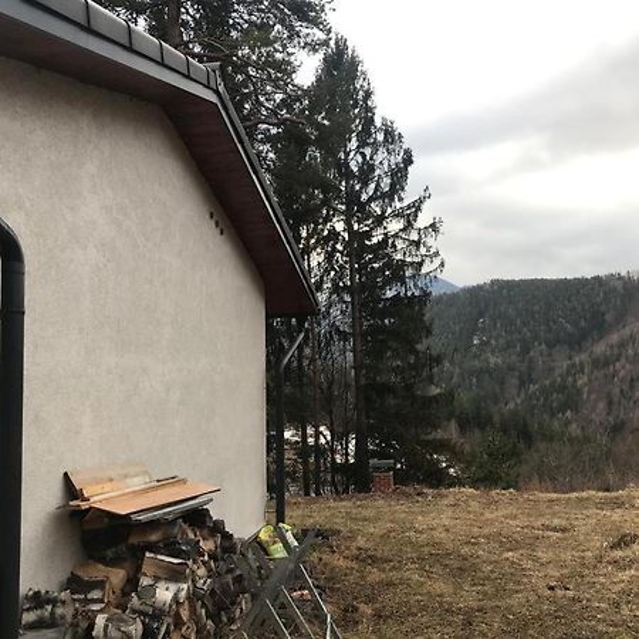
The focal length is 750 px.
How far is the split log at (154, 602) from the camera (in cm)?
394.3
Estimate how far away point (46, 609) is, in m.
3.588
